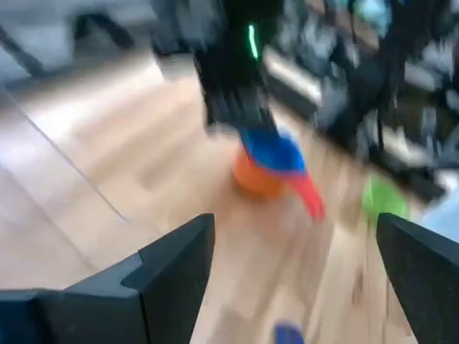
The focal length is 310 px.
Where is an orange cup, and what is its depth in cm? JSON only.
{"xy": [262, 184], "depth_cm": 38.3}
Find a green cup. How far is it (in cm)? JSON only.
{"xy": [382, 200], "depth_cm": 51.2}
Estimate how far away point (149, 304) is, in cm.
6.1
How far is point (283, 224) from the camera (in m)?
0.406
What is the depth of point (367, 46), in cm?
147.1
